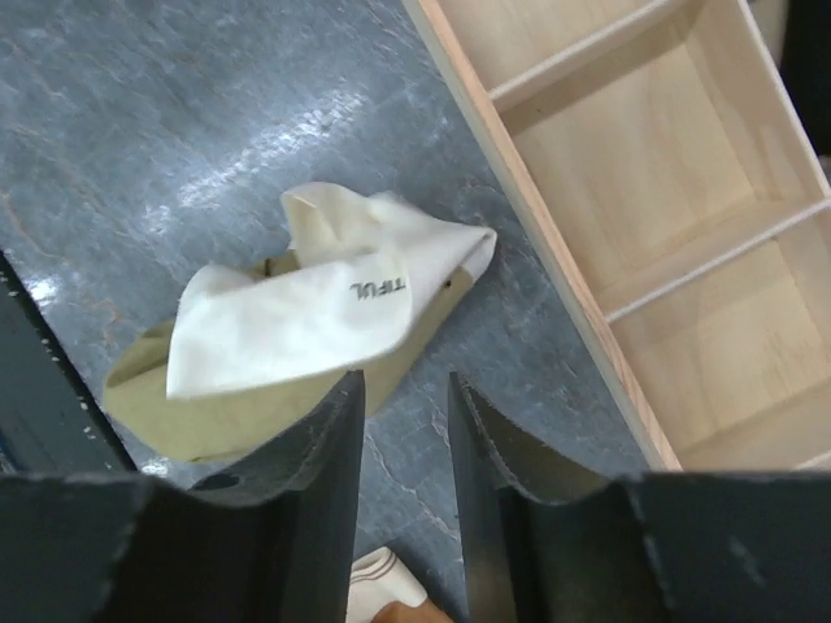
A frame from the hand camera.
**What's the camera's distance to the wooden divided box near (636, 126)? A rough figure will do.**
The camera is separated from the wooden divided box near (636, 126) by 26 cm.

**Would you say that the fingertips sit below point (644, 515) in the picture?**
No.

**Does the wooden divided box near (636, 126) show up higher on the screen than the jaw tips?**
Yes.

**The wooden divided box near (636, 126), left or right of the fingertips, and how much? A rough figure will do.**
Compared with the fingertips, the wooden divided box near (636, 126) sits off to the side by 12 cm right.

